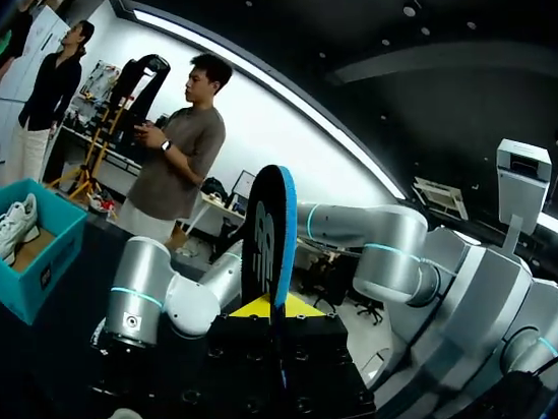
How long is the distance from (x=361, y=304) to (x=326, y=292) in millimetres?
1404

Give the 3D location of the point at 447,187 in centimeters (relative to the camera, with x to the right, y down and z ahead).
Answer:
(257.7, -34.1, 253.2)

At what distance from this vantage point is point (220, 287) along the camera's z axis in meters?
0.449

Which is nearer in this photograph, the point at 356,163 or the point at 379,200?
the point at 356,163

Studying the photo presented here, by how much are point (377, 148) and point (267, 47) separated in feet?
8.124

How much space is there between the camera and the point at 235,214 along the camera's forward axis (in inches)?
100.60

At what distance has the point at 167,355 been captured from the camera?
0.378 m

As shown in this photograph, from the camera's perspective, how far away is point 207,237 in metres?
3.111

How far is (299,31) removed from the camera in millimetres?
2242

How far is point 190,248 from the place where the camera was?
2726 millimetres

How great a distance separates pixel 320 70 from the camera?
8.724 ft

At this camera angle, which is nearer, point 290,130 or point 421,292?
point 421,292

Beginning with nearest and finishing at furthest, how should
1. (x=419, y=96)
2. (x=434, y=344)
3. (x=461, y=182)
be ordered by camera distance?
(x=434, y=344), (x=419, y=96), (x=461, y=182)

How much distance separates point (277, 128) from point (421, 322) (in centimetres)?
309.2

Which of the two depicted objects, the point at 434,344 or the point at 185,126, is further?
the point at 185,126

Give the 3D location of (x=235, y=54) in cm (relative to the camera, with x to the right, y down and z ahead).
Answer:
(-56.4, -200.8, 221.4)

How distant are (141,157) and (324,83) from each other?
8.781 feet

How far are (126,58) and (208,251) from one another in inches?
124.54

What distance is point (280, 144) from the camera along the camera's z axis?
10.424 ft

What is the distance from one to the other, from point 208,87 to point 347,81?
2.296m

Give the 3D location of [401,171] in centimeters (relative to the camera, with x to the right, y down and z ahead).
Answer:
(247.4, -77.2, 377.9)

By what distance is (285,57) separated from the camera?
244.4cm

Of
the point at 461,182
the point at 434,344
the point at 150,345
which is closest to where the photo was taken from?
the point at 150,345
